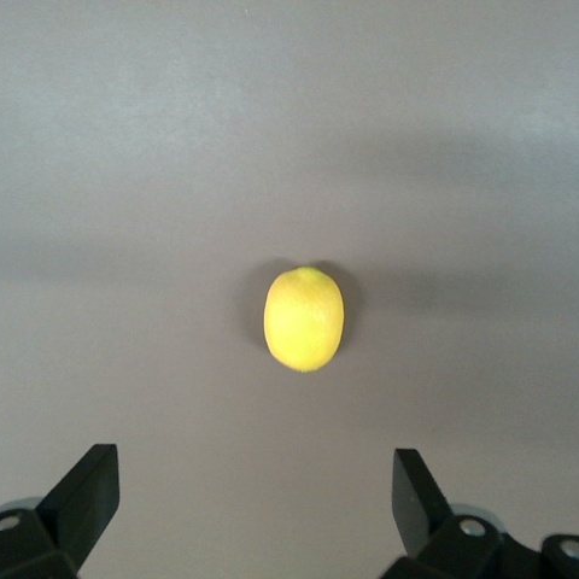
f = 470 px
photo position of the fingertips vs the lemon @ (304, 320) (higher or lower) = lower
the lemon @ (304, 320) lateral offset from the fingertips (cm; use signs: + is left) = -2
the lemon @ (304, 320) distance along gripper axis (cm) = 18
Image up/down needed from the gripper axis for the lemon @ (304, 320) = up
